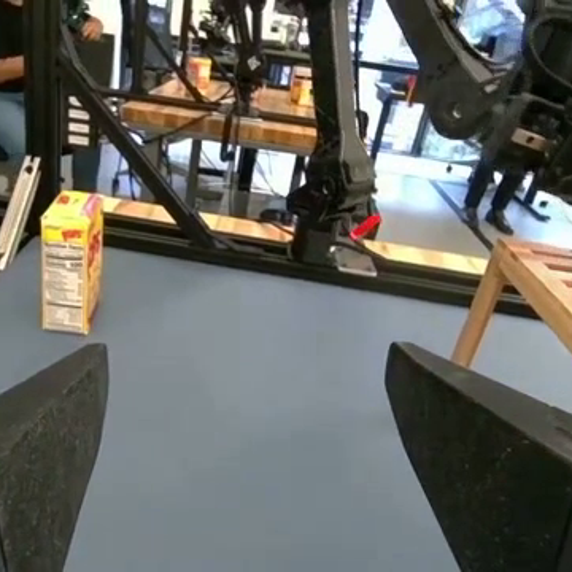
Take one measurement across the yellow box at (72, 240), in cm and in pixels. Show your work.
True span ≈ 13.5 cm
Edges: (72, 191), (72, 331)
Span in the image = 331 − 191 = 140 px
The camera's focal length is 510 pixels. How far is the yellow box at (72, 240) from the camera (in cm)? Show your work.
Depth = focal length × true span ÷ span in the image = 510 × 13.5 ÷ 140 = 49.2 cm
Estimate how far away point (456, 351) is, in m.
0.447
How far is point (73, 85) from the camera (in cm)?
61.4
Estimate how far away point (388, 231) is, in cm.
316.5
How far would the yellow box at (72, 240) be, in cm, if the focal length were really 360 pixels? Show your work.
Depth = focal length × true span ÷ span in the image = 360 × 13.5 ÷ 140 = 34.7 cm
